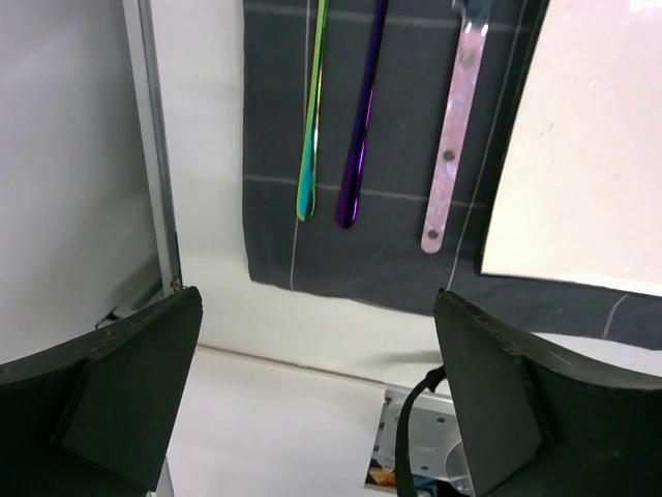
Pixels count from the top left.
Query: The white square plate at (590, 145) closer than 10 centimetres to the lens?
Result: no
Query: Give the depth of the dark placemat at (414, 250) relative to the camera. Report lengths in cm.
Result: 24.3
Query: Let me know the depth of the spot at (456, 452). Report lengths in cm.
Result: 30.4
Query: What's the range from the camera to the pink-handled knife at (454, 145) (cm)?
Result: 20.8
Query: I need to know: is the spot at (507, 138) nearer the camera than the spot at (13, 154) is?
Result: yes
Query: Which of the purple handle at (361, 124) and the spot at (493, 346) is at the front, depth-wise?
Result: spot at (493, 346)
